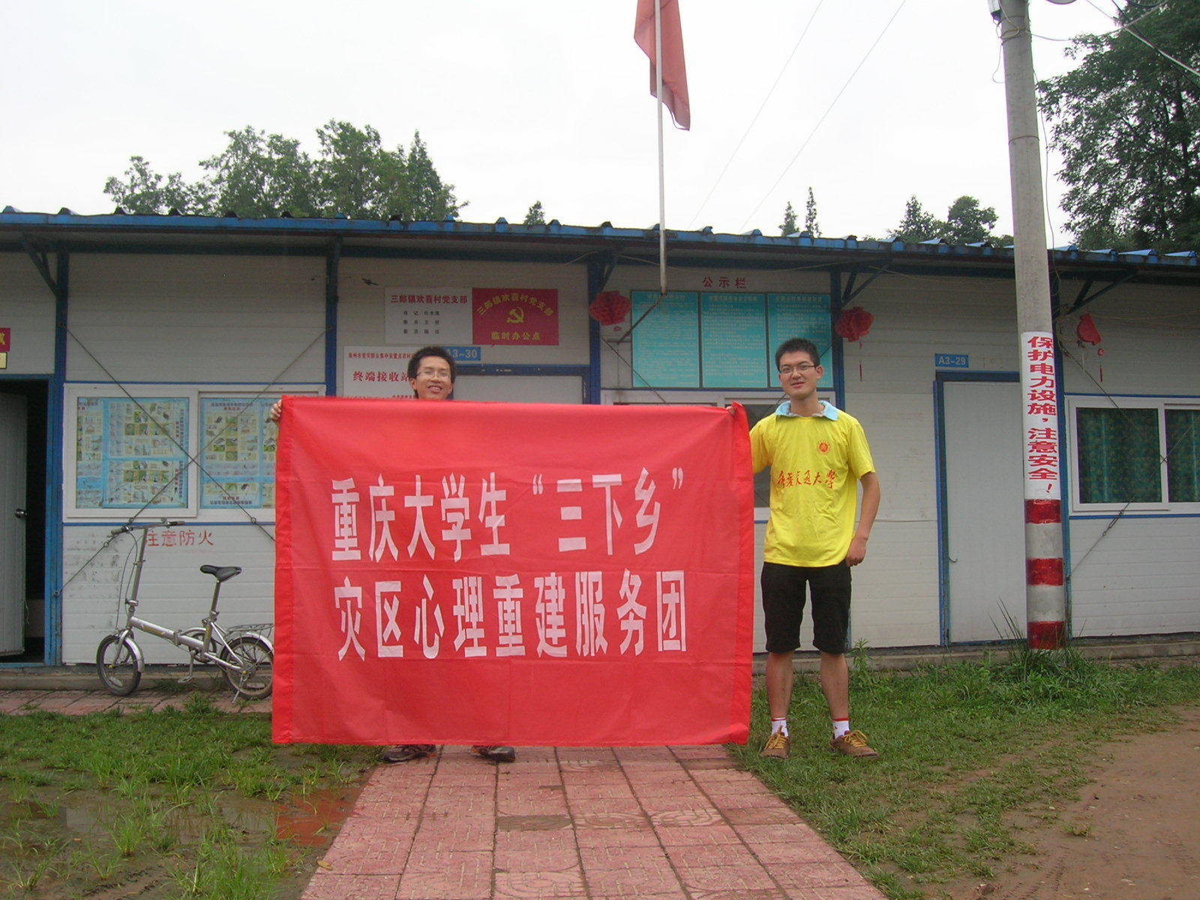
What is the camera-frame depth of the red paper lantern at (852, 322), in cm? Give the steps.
Opposite edges: (863, 307), (844, 339)
Real span across the line of sight ≈ 27.4 cm
Span in the image = sqrt((863 - 844)^2 + (339 - 307)^2) = 37 px
Focal length ≈ 900 px
Distance = focal length * real span / span in the image = 900 * 27.4 / 37 = 666.5 cm
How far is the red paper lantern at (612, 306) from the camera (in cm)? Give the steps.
Opposite edges: (589, 308), (631, 308)
Real span across the line of sight ≈ 29.9 cm
Span in the image = 631 - 589 = 42 px
Distance = focal length * real span / span in the image = 900 * 29.9 / 42 = 640.7 cm
